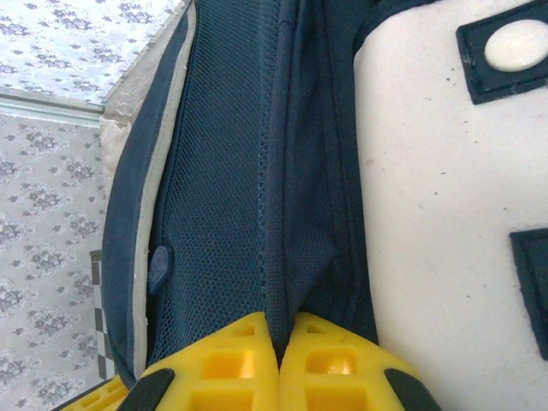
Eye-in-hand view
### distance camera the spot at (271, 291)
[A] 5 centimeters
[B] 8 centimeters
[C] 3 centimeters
B

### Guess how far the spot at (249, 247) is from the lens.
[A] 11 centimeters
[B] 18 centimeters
A

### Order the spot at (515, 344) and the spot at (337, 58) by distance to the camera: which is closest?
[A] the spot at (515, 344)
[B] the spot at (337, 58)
A

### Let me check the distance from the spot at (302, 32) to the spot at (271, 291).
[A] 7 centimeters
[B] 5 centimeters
A

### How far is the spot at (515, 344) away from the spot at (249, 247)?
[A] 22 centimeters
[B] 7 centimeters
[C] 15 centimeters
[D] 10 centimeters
B

